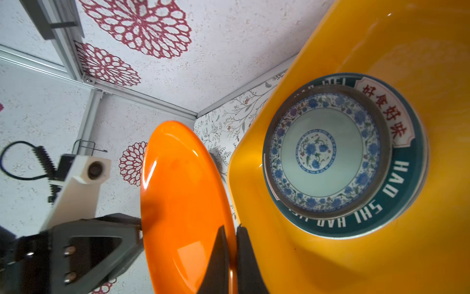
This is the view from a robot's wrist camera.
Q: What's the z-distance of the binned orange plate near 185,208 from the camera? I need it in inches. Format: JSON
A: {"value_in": 5.8}
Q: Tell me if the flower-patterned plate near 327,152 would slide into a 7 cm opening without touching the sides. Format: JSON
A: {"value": false}
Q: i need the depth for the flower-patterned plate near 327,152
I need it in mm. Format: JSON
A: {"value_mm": 198}
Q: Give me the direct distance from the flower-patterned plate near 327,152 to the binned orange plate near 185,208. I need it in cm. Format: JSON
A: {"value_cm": 17.1}
